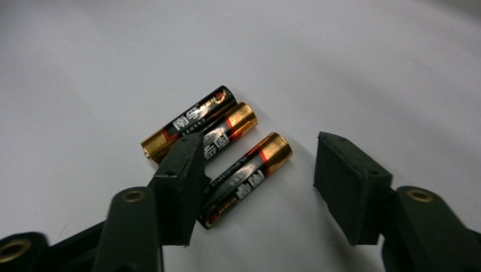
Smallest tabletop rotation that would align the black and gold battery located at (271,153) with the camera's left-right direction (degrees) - 40°
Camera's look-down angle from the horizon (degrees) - 61°
